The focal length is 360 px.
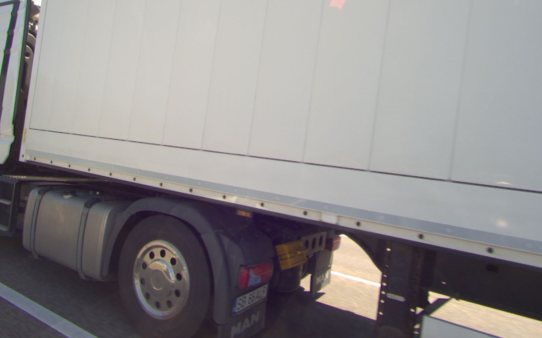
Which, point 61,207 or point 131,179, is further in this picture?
point 61,207

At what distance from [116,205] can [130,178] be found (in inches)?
22.8

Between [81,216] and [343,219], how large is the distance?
262 cm

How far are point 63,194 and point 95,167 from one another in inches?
31.3

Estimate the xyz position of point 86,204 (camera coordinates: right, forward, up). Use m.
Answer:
(-1.77, 3.36, -0.33)

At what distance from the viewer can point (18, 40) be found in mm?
3972

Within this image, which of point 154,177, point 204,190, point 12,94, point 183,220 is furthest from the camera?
point 12,94

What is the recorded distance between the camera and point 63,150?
11.4 feet

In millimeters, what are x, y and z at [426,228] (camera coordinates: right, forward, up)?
(829, 1989, -306)

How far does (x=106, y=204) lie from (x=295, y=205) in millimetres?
2084

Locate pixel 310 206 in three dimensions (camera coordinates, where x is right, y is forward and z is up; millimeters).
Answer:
(230, 2136, -213)

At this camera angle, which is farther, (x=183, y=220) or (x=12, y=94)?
(x=12, y=94)

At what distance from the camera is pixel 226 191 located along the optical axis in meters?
2.47

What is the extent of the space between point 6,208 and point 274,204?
3.50m

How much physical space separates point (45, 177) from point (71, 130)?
20.7 inches

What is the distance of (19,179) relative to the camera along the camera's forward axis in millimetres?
3680

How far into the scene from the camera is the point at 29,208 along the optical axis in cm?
363

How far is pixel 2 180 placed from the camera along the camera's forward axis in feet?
14.4

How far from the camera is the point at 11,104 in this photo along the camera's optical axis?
3.92 m

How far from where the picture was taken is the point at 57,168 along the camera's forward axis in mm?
3448

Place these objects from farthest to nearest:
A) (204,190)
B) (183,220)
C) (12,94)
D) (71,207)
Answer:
(12,94) → (71,207) → (183,220) → (204,190)

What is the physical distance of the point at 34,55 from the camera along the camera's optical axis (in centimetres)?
377

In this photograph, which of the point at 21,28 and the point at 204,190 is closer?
the point at 204,190
